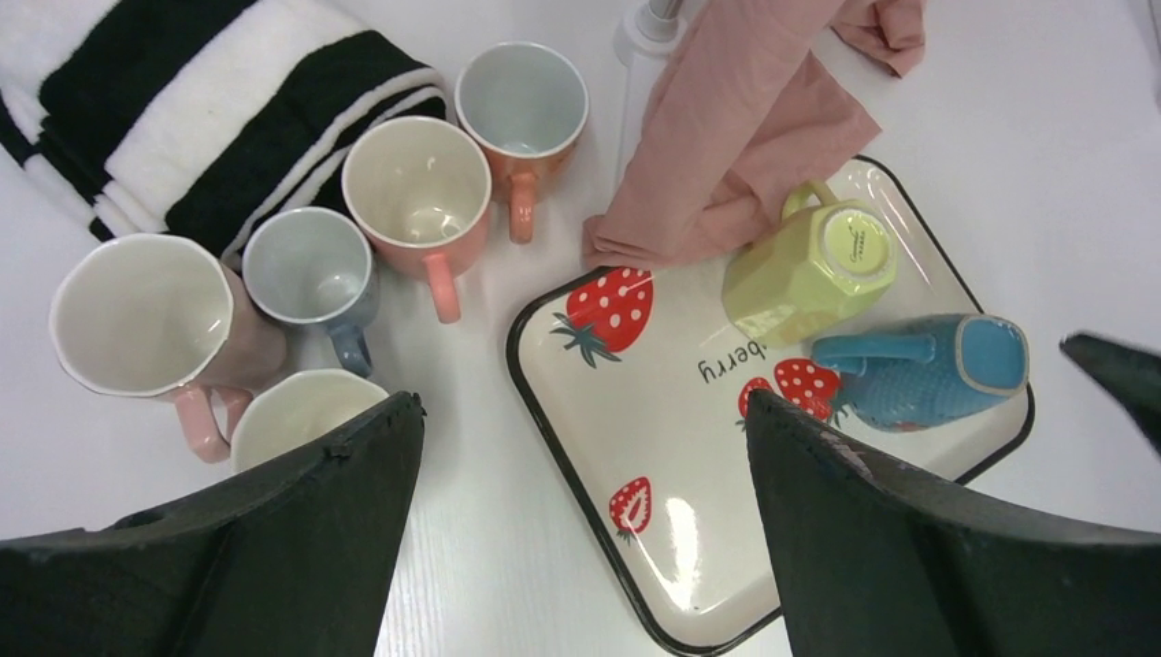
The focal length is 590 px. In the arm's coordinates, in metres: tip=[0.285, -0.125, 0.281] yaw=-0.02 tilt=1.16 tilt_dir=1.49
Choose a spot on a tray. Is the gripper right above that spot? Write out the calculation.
Tray: at (630, 396)
Where the gripper would land: (530, 463)
Offset right in the image ≈ 0.069 m
Offset up in the image ≈ 0.047 m
Image right, in the arm's axes = (cos(yaw), sin(yaw)) = (cos(-0.02), sin(-0.02)) = (1.000, -0.020)
Image up, in the arm's axes = (-sin(yaw), cos(yaw)) = (0.020, 1.000)
Move = offset right × image right + offset up × image up = 0.069 × (1.000, -0.020) + 0.047 × (0.020, 1.000) = (0.070, 0.046) m
New position = tip + move = (0.285, -0.125) + (0.070, 0.046) = (0.355, -0.079) m
Distance to move = √(0.070² + 0.046²) = 0.084 m
Lined up (within 0.02 m)? 0.084 ≥ 0.02, so no
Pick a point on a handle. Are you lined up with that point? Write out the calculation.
Handle: at (441, 284)
Where the gripper would land: (530, 463)
Offset right in the image ≈ -0.057 m
Offset up in the image ≈ 0.094 m
Image right, in the arm's axes = (cos(yaw), sin(yaw)) = (cos(-0.02), sin(-0.02)) = (1.000, -0.020)
Image up, in the arm's axes = (-sin(yaw), cos(yaw)) = (0.020, 1.000)
Move = offset right × image right + offset up × image up = -0.057 × (1.000, -0.020) + 0.094 × (0.020, 1.000) = (-0.055, 0.095) m
New position = tip + move = (0.285, -0.125) + (-0.055, 0.095) = (0.230, -0.030) m
Distance to move = √((-0.055)² + 0.095²) = 0.110 m
Lined up (within 0.02 m)? 0.110 ≥ 0.02, so no
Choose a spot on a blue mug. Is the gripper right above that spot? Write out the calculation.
Blue mug: at (928, 370)
Where the gripper would land: (530, 463)
Offset right in the image ≈ 0.243 m
Offset up in the image ≈ 0.053 m
Image right, in the arm's axes = (cos(yaw), sin(yaw)) = (cos(-0.02), sin(-0.02)) = (1.000, -0.020)
Image up, in the arm's axes = (-sin(yaw), cos(yaw)) = (0.020, 1.000)
Move = offset right × image right + offset up × image up = 0.243 × (1.000, -0.020) + 0.053 × (0.020, 1.000) = (0.244, 0.048) m
New position = tip + move = (0.285, -0.125) + (0.244, 0.048) = (0.529, -0.077) m
Distance to move = √(0.244² + 0.048²) = 0.249 m
Lined up (within 0.02 m)? 0.249 ≥ 0.02, so no
